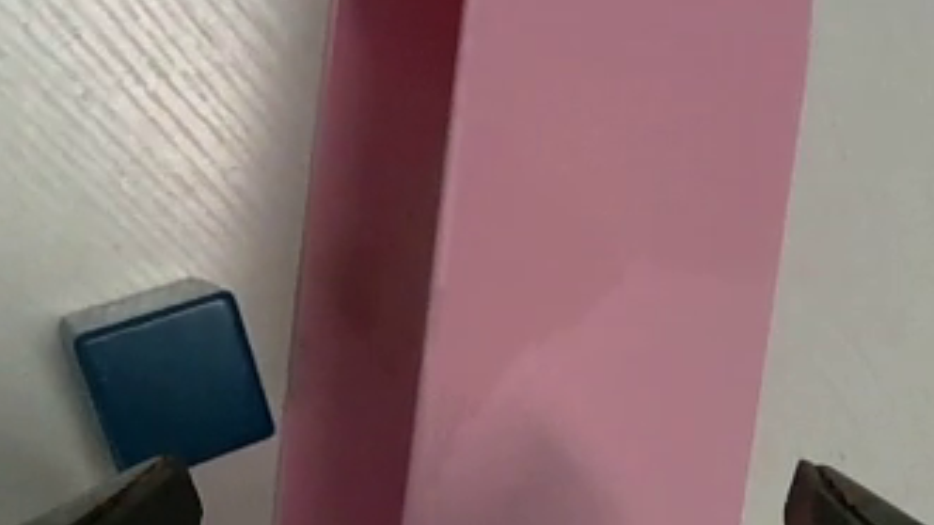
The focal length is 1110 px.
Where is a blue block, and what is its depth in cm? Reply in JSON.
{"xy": [162, 357], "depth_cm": 20.0}
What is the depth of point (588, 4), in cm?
18.0
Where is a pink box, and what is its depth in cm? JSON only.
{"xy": [565, 80], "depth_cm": 18.0}
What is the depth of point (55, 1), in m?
0.209
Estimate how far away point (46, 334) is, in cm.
21.7
